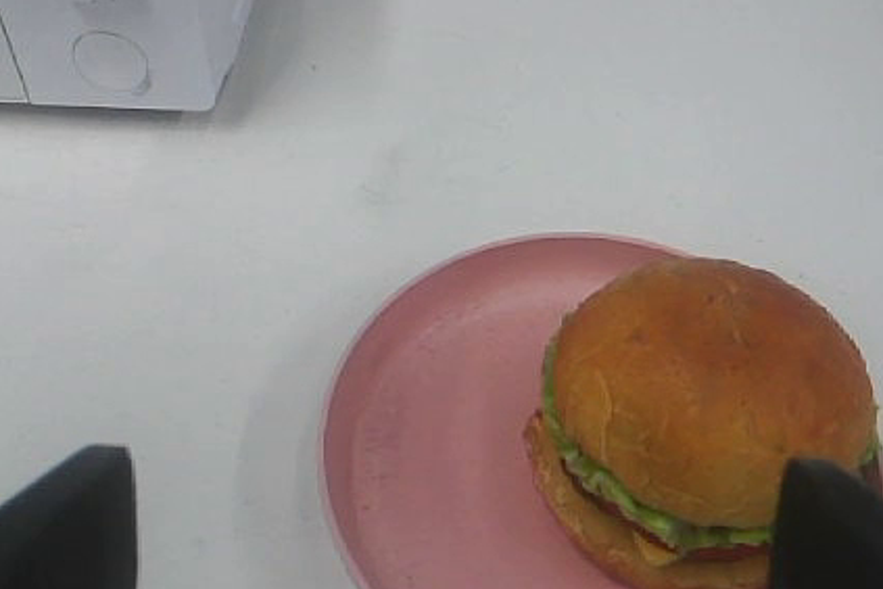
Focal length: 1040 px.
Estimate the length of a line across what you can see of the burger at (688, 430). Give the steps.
Real size ~ 11.4 cm
Opposite edges: (577, 543), (814, 302)
Apparent size = sqrt((814 - 577)**2 + (543 - 302)**2) = 338 px
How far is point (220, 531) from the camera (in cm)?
38.6
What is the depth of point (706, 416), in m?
0.31
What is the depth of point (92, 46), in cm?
50.0
